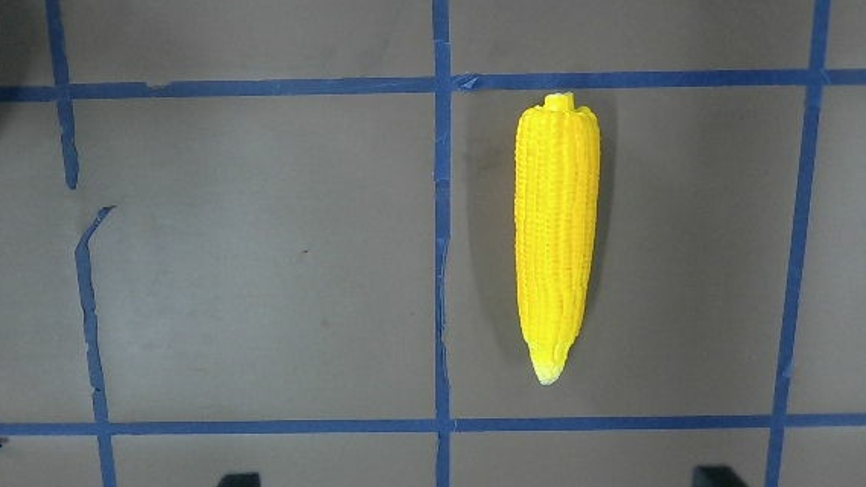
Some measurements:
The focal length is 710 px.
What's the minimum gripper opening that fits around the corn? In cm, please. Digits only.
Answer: 4.9
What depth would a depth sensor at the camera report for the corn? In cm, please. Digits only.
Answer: 42.3
